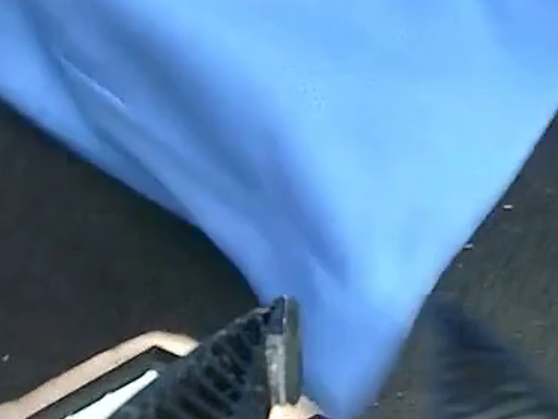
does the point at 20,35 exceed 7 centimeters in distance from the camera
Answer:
yes
